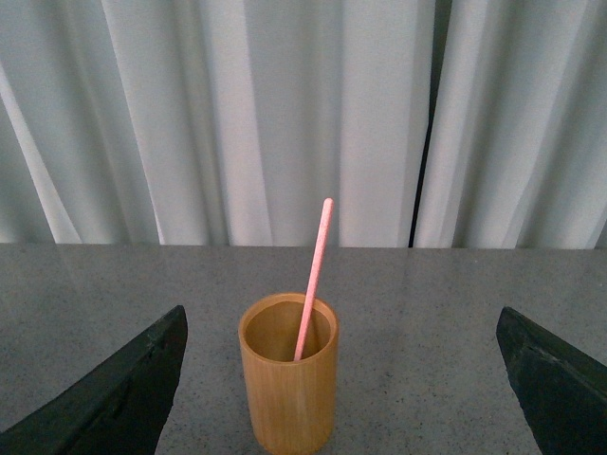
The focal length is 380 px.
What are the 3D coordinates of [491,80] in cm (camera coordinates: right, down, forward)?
(27.1, -22.0, 54.0)

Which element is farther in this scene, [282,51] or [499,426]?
[282,51]

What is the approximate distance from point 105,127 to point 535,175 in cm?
68.8

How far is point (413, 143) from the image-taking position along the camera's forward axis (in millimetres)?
559

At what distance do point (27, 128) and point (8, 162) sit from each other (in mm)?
116

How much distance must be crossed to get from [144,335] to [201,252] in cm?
57.3

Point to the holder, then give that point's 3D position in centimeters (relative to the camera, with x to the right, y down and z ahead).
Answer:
(286, 384), at (-1.3, 11.4, 28.3)

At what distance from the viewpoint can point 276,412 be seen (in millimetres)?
302

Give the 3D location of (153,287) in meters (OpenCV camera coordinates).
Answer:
(-0.225, 0.083, 0.562)

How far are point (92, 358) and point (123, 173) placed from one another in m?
0.345

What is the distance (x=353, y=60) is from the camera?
19.67 inches

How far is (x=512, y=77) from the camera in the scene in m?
0.530

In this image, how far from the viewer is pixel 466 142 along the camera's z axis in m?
0.553

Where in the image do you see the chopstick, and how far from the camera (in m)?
(313, 277), 0.324 m

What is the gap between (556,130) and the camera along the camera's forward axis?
0.545m

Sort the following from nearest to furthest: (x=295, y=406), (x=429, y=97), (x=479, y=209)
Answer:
(x=295, y=406)
(x=429, y=97)
(x=479, y=209)

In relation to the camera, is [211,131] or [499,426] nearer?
[499,426]

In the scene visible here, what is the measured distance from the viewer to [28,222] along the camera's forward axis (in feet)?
2.277

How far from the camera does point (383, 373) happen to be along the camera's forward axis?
41.6 cm
